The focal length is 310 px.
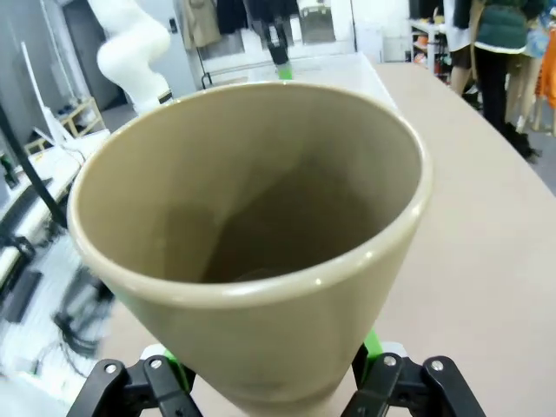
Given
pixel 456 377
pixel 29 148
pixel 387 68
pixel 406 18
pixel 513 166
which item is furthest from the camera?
pixel 406 18

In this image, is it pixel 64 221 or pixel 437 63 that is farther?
pixel 437 63

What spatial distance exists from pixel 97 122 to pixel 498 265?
3527 mm

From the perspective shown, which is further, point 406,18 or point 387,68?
point 406,18

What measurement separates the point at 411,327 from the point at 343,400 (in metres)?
0.090

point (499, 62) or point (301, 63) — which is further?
point (499, 62)

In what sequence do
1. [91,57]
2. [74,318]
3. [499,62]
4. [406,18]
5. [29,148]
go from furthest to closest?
[91,57] → [406,18] → [29,148] → [499,62] → [74,318]

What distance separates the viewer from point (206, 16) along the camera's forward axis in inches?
122.38

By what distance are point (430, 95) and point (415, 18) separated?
3.599 metres

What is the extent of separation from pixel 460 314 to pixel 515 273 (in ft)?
0.289

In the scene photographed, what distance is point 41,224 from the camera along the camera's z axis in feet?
2.403

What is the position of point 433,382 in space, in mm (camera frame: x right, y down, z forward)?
(47, 50, 79)

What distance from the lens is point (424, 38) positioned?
8.056 ft

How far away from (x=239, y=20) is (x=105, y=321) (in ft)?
12.177

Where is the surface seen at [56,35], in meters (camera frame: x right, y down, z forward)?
(-2.400, -2.001, 2.380)

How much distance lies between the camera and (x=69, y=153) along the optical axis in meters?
1.002

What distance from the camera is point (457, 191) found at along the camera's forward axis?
0.373 m

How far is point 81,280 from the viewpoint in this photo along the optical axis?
56.1 centimetres

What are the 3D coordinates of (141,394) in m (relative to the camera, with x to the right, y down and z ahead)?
(-0.045, 0.057, 0.085)

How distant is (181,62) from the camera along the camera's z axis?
3.413m

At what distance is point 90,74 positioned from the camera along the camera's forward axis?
3.748 m

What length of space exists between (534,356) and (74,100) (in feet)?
11.753

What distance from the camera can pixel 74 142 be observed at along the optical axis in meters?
1.070
